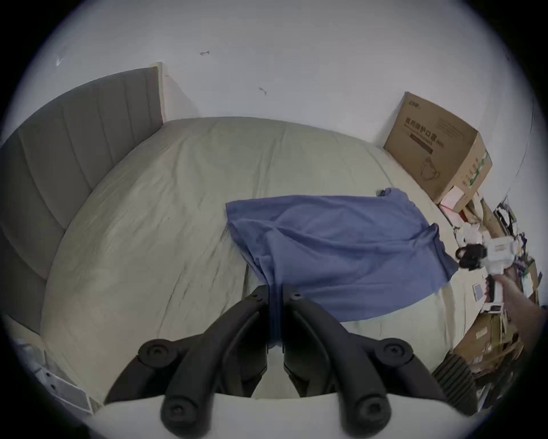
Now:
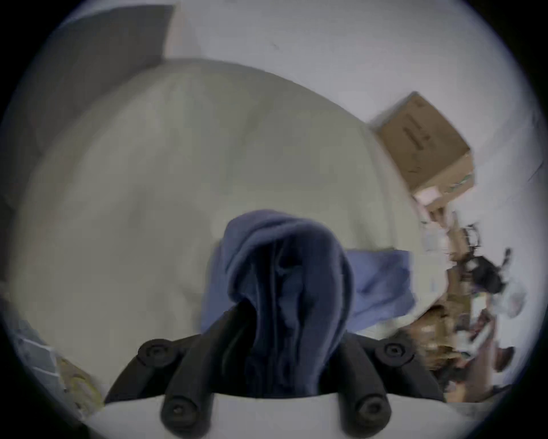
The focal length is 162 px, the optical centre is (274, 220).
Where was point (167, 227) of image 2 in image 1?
[196, 313]
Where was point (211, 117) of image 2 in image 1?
[218, 191]
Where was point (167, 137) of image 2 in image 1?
[181, 221]
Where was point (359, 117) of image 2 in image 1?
[362, 138]
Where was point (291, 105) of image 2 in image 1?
[294, 152]
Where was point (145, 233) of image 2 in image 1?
[177, 319]
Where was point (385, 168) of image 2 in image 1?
[402, 185]
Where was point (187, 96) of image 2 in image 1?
[192, 170]
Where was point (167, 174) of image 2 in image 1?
[187, 262]
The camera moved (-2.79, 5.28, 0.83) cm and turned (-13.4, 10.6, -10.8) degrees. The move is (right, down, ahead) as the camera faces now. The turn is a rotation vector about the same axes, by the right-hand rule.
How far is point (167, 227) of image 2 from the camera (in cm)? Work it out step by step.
Match in image 1: (196, 313)
Lens distortion: too large to triangulate
Depth by eye ≈ 17.7 cm
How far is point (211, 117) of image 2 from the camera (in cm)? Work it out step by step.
Match in image 1: (218, 191)
Lens distortion: too large to triangulate
Depth by eye ≈ 29.6 cm
